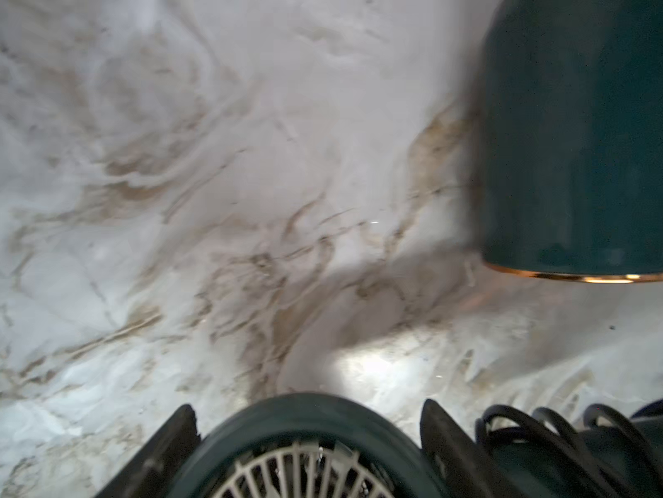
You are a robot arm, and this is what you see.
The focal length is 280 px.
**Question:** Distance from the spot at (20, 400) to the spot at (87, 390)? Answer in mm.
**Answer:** 33

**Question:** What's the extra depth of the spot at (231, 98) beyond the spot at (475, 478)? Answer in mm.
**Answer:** 70

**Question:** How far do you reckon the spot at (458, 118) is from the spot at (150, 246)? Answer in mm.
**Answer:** 176

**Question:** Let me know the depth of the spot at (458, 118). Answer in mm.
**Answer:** 162

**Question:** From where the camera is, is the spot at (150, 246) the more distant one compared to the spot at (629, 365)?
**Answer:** nope

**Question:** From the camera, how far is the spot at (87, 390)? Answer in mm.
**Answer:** 137

